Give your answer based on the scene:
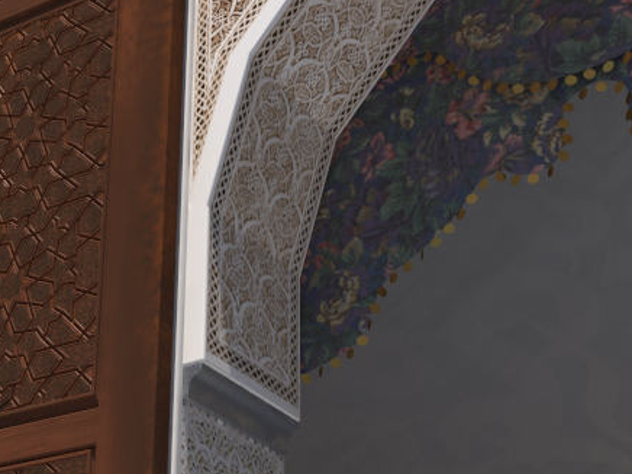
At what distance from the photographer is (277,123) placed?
2097mm

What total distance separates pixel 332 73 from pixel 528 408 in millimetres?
2229

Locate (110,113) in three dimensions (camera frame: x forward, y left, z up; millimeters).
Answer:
(2057, 326, 193)

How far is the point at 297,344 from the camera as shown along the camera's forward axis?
2.07 meters

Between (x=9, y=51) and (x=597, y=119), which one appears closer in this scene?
(x=9, y=51)

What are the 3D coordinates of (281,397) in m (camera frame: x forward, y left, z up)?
(1.98, 0.05, -0.25)

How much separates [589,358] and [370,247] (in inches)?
85.4

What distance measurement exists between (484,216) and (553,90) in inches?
99.5

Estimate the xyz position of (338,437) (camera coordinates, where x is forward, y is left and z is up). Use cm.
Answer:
(448, -8, -70)

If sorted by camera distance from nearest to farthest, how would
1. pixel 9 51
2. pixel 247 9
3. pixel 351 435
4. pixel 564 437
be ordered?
pixel 247 9, pixel 9 51, pixel 564 437, pixel 351 435

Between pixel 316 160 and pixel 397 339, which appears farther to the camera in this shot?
pixel 397 339

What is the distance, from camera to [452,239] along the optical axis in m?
4.60

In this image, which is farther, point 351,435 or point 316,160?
point 351,435

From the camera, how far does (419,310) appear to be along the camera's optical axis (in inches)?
179

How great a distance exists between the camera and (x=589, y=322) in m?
4.17

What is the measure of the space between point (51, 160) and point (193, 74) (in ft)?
0.87

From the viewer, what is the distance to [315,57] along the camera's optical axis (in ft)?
6.99

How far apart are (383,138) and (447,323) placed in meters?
2.31

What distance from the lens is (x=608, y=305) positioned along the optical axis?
13.7 feet

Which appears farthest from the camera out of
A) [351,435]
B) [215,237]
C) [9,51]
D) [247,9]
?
[351,435]

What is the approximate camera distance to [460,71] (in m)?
2.16

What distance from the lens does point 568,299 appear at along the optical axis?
4.24m

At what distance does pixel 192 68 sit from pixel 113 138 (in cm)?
17
